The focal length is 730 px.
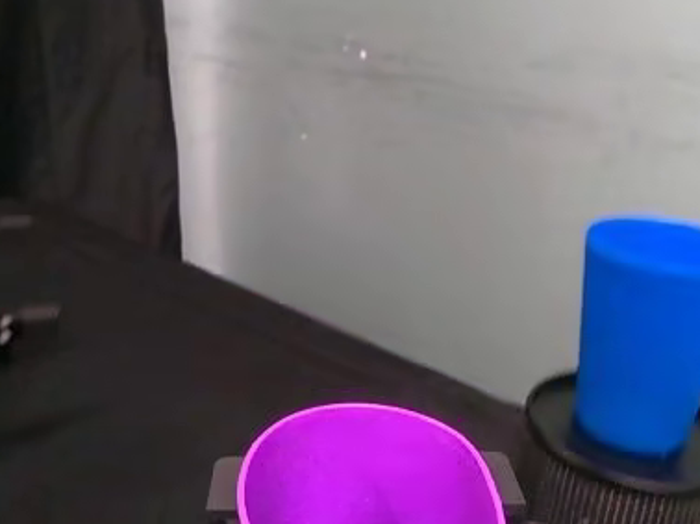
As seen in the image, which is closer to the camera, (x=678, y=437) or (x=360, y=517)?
(x=360, y=517)

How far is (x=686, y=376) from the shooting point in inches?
10.97

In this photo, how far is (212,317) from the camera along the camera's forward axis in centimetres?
59.3

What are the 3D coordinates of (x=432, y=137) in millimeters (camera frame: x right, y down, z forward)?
(93, -142, 839)

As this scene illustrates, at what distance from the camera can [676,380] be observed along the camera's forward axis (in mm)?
279

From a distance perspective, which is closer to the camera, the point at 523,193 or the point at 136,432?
the point at 136,432

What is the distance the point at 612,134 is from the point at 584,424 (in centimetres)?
47.5

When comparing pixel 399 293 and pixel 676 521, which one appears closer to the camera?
pixel 676 521

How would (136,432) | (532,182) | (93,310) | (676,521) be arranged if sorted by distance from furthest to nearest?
(532,182), (93,310), (136,432), (676,521)

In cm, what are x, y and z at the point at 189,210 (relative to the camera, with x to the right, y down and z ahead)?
(-25.5, -8.2, 114.7)

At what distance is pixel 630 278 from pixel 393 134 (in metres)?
0.624

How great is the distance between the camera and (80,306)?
0.592 meters

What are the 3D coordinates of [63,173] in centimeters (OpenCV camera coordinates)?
(-37.4, -11.6, 92.9)

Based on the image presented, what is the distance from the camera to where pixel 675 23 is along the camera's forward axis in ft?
2.153

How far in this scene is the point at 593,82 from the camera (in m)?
0.712

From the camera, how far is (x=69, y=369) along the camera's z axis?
499 millimetres

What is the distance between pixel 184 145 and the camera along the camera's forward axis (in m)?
1.113

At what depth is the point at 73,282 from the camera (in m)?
0.635

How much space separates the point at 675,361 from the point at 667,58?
48.0 centimetres

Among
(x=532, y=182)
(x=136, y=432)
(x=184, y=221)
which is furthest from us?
(x=184, y=221)

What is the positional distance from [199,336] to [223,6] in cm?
59.3

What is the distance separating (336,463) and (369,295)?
795mm

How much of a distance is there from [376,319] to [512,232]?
0.238m
